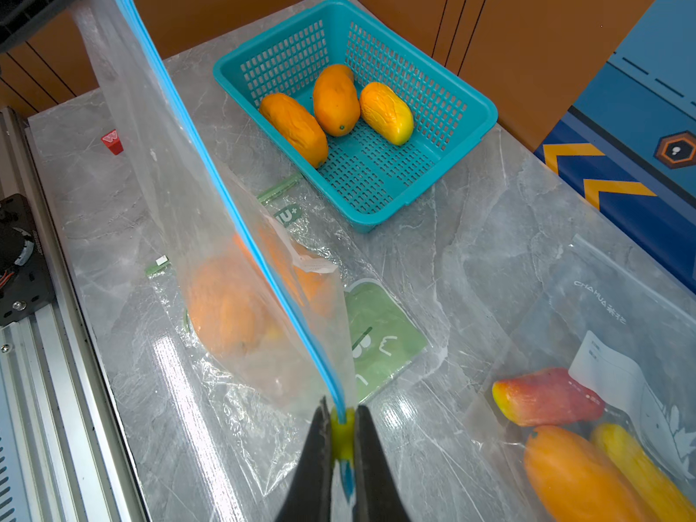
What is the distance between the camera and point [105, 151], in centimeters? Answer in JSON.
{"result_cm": 49.7}
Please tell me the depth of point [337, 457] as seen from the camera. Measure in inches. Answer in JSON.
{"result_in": 3.3}
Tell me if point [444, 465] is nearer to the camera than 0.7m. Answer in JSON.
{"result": true}
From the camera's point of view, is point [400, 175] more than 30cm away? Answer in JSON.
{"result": true}
